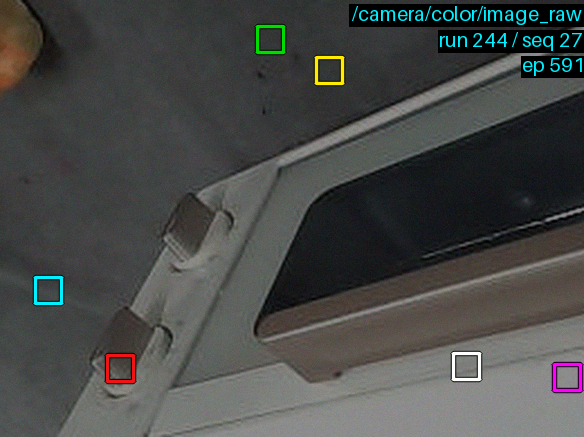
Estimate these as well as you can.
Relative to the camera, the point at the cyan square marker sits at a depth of 702 millimetres.
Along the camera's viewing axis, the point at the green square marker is 488 millimetres out.
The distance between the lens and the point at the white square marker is 291 millimetres.
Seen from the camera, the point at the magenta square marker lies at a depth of 271 millimetres.
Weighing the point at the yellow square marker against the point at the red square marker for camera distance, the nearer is the point at the red square marker.
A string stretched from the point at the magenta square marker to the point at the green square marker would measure 265 millimetres.
